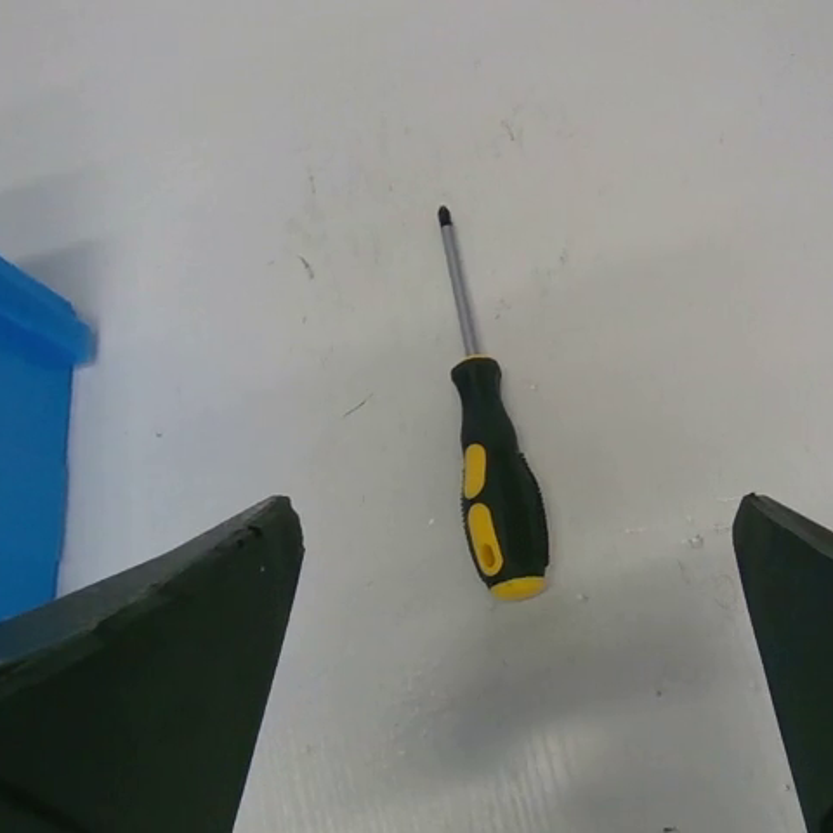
Estimate the distance from the camera to the screwdriver.

About 23.8 cm.

How far do I need to slide sideways to line up with the screwdriver?

Probably 0.7 cm to the left.

